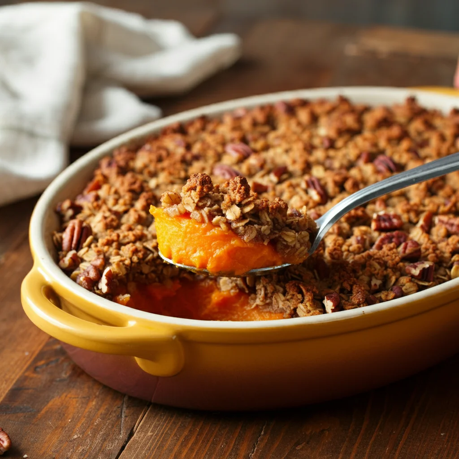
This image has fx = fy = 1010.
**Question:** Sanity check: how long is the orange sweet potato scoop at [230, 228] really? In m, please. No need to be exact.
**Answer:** 0.07 m

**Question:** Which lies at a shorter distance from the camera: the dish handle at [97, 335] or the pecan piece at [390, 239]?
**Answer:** The dish handle

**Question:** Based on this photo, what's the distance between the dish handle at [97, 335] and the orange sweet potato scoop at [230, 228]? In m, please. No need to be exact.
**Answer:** 0.08 m

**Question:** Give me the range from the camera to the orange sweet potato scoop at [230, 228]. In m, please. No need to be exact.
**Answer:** 0.46 m

